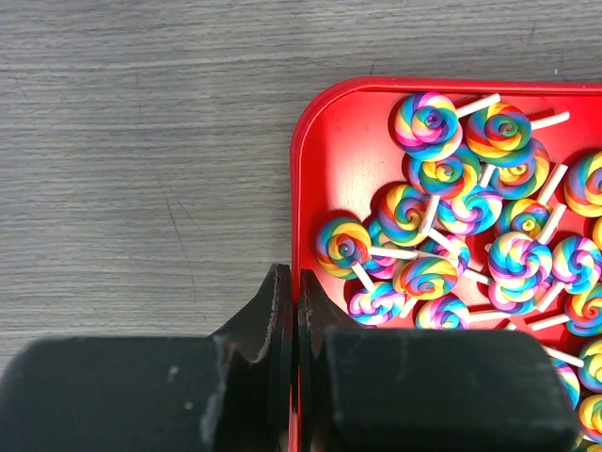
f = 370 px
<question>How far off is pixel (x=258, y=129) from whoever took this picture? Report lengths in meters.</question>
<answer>Approx. 0.155m</answer>
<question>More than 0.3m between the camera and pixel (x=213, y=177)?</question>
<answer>No</answer>
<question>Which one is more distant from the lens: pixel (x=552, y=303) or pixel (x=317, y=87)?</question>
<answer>Pixel (x=552, y=303)</answer>
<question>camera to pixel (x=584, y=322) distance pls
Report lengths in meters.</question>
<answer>Approx. 0.169m</answer>
